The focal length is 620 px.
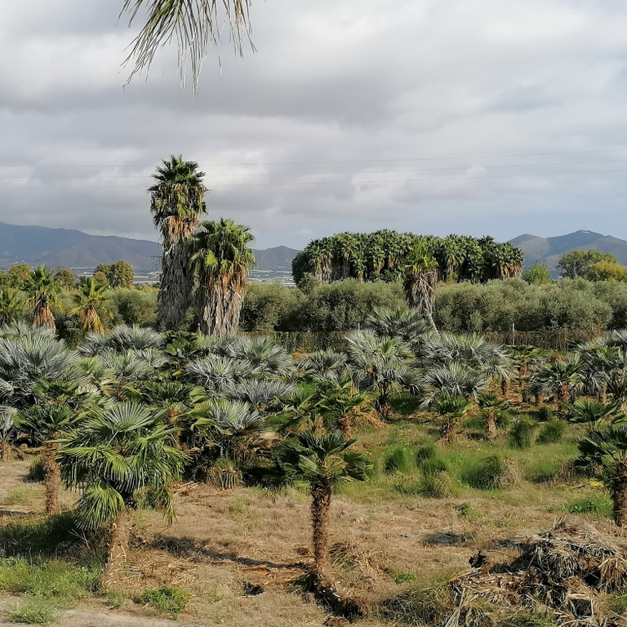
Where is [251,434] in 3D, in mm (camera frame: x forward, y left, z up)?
(15500, 1544, -3036)

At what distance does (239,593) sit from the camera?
340 inches

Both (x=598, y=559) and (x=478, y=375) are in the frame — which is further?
(x=478, y=375)

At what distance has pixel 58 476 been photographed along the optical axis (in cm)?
1188

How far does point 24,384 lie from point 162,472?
9030 millimetres

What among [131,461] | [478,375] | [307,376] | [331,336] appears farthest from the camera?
[331,336]

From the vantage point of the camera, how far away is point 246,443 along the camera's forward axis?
15750 millimetres

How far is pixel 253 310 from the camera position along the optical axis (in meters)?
43.4

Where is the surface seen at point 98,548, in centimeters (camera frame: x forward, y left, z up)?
(961, 334, -364)

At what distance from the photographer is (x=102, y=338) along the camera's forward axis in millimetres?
25016

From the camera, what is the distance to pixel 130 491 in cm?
891

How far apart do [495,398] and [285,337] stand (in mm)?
19185

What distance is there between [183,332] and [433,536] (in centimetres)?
1884

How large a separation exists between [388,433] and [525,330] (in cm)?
2161

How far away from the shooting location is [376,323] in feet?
90.6

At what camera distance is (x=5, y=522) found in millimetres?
11562

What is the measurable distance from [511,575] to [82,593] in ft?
18.6

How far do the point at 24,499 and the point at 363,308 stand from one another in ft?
99.9

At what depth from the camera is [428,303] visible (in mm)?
32812

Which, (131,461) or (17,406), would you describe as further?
(17,406)

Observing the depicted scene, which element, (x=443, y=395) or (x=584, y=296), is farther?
(x=584, y=296)

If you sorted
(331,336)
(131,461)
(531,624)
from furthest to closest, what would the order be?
1. (331,336)
2. (131,461)
3. (531,624)

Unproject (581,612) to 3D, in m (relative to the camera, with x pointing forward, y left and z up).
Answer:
(6.99, -3.03, -3.38)
